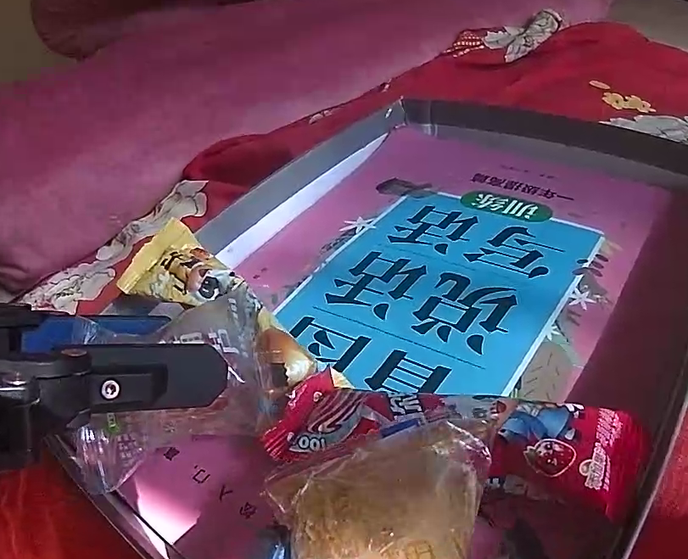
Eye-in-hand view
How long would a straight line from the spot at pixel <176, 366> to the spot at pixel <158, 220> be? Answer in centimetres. 26.8cm
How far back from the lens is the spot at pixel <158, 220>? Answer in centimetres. 38.4cm
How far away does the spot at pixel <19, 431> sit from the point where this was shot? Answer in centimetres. 8.7cm
